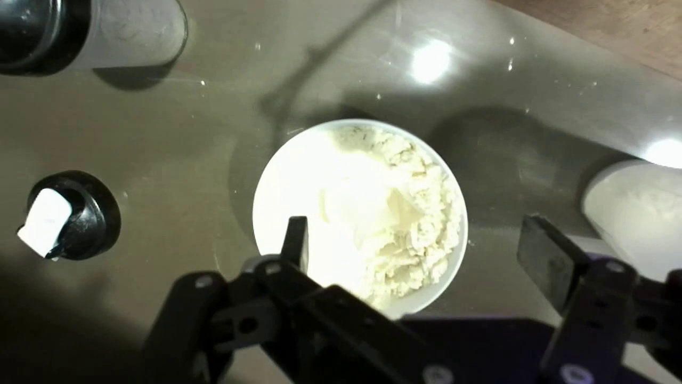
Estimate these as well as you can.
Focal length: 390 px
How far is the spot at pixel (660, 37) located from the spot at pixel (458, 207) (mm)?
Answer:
197 millimetres.
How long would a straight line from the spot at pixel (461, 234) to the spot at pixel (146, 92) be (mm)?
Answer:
315 millimetres.
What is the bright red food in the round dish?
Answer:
The food in the round dish is not red; it is pale, whitish-yellow and crumbly.
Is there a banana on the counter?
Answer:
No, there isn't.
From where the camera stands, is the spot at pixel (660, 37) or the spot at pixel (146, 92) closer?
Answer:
The spot at pixel (660, 37).
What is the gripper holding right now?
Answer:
The gripper doesn't appear to be holding anything, as its jaws are open.
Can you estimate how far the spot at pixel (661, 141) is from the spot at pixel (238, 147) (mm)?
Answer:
354 millimetres.
